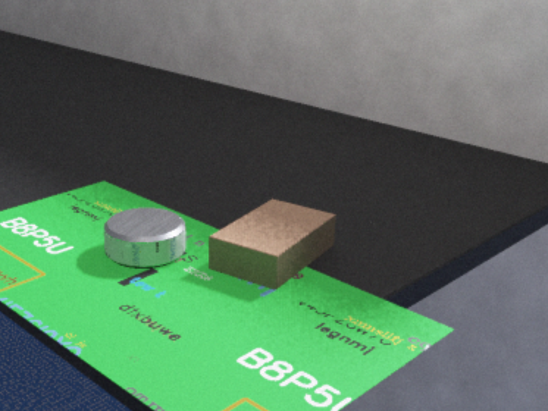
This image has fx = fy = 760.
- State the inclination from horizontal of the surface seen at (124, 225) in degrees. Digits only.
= 0
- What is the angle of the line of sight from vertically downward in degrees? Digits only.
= 68
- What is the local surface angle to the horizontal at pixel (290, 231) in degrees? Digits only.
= 0
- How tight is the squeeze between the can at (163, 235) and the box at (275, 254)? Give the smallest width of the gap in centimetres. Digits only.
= 3.5
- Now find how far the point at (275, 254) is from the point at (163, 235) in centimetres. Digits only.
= 11.8
